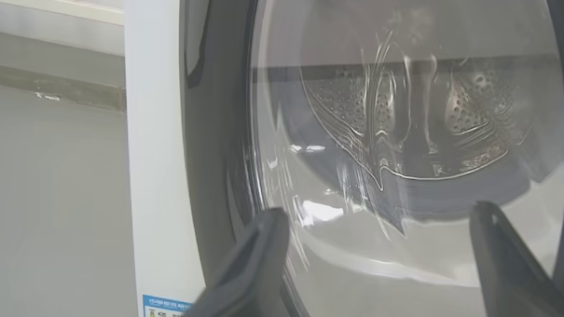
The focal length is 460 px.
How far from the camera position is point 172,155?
1.621 feet

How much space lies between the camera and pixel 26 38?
4.730ft

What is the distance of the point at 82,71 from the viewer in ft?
4.518

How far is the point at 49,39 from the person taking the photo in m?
1.435

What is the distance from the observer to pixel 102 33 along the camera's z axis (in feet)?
4.555

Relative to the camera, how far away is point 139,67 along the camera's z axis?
457 millimetres

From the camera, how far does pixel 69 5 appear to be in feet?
4.287
